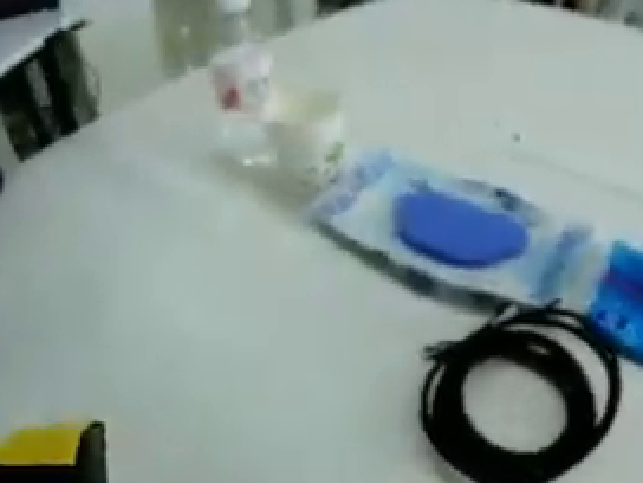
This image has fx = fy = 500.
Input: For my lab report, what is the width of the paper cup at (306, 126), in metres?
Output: About 0.061 m
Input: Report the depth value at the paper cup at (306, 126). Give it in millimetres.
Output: About 392 mm
